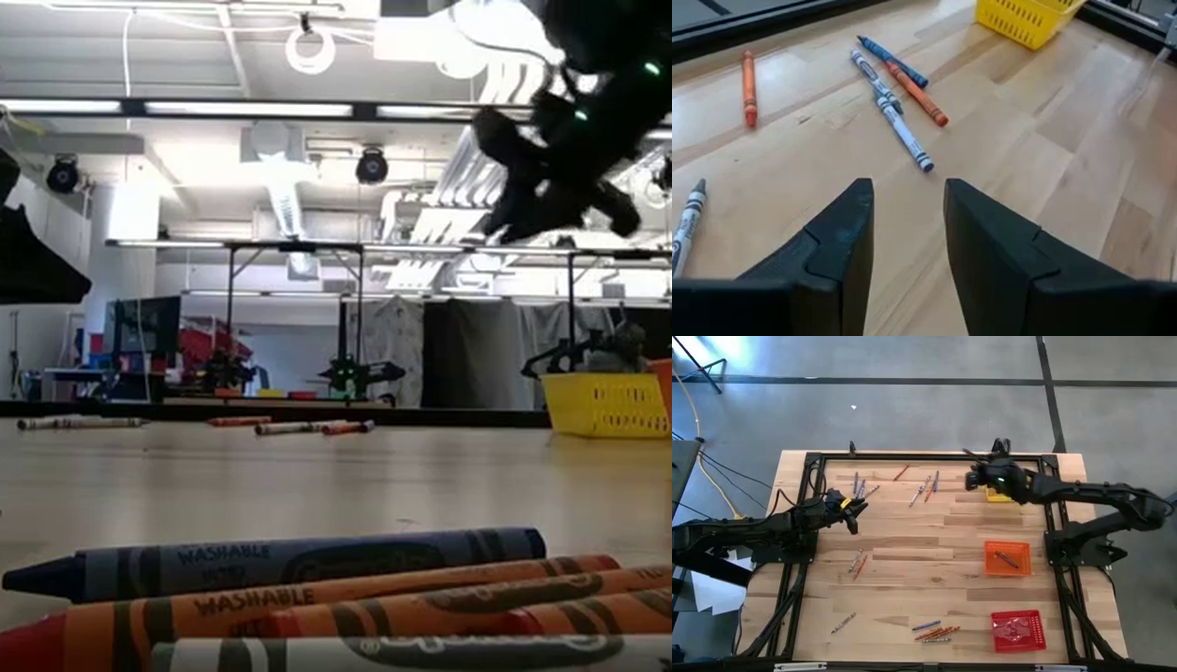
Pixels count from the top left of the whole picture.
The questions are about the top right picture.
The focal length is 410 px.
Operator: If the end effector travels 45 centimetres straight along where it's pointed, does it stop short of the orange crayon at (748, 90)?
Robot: no
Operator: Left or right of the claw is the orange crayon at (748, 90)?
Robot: The lateral correction needed for the orange crayon at (748, 90) is to the left.
